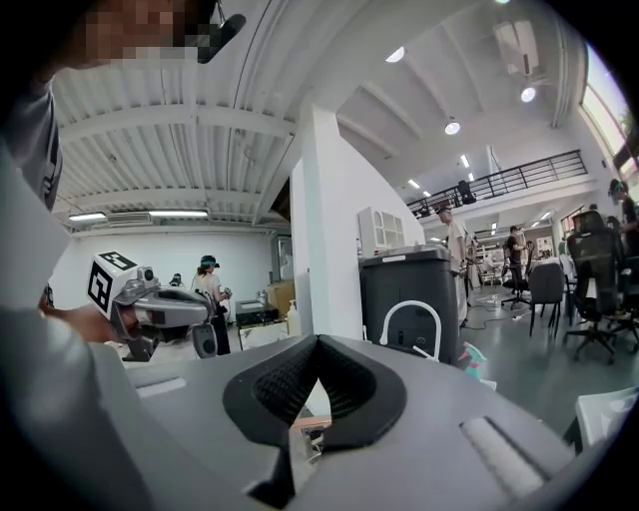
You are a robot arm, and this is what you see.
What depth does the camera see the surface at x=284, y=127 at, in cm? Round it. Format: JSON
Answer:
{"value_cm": 130}
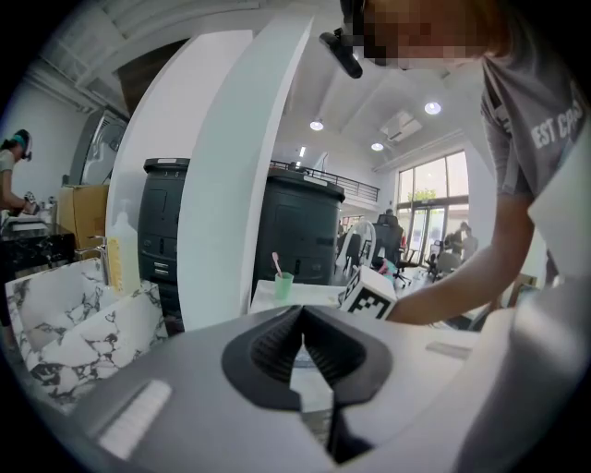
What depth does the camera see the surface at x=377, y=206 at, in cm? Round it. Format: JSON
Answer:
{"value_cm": 641}
